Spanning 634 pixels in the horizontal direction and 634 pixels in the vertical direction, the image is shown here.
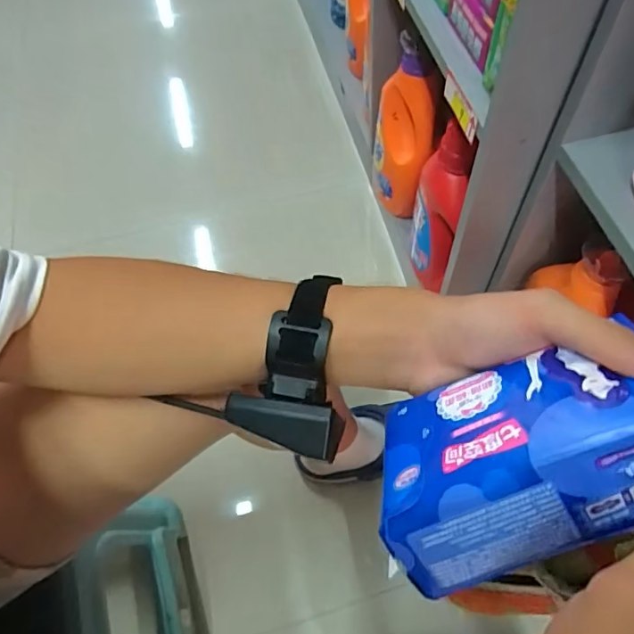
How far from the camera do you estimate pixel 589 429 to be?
0.202 m

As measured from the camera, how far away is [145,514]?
2.510 ft

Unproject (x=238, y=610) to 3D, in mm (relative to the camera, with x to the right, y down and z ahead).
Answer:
(-113, 435, 779)

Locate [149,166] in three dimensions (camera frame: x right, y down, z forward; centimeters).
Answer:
(-69.6, -63.5, 217.0)

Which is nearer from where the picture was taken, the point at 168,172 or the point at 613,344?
the point at 613,344

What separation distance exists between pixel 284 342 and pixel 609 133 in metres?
0.406

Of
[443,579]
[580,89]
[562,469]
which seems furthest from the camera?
[580,89]

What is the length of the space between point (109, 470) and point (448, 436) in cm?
25.3

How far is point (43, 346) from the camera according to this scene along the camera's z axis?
31.0 centimetres

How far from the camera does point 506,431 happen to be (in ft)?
0.721

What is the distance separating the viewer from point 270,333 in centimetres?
29.8

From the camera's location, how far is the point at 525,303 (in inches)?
9.72

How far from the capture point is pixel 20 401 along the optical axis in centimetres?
36.1

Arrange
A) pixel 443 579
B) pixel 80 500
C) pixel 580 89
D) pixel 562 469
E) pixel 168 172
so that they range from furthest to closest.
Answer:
pixel 168 172, pixel 580 89, pixel 80 500, pixel 443 579, pixel 562 469

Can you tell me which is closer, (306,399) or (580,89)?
(306,399)

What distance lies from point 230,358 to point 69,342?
0.309 ft

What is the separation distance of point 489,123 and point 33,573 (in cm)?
56.6

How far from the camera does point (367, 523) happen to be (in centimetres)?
80.9

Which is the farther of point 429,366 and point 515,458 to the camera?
point 429,366

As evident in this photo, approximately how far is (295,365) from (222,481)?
62.9 centimetres

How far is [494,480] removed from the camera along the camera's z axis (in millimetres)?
213

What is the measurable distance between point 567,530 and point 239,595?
0.700 metres

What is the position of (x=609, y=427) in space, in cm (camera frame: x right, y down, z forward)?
(12.0, 4.5, 19.8)
